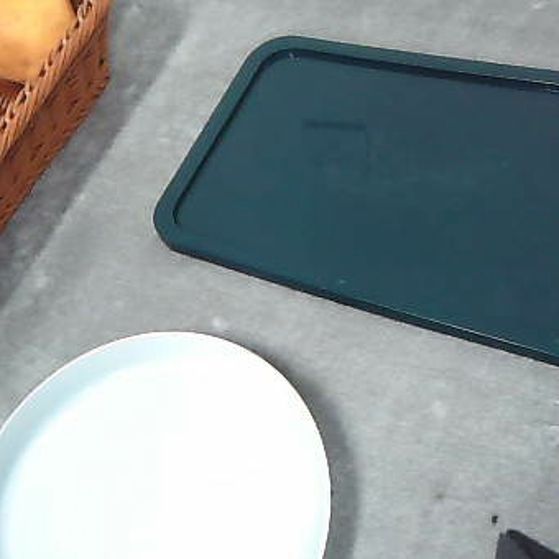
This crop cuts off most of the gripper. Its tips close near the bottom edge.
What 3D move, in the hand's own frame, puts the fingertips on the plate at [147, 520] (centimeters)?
left: 3.7 centimeters, down: 12.1 centimeters, forward: 20.4 centimeters
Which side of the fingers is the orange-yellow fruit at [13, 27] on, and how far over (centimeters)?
left: 12.9 centimeters
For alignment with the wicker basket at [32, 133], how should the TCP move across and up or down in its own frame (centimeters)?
left: 11.7 centimeters, up: 4.7 centimeters
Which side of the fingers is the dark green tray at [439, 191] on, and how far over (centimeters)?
right: 11.4 centimeters
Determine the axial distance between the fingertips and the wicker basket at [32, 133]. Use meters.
0.379 meters
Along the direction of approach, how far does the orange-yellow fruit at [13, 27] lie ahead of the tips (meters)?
0.408 meters
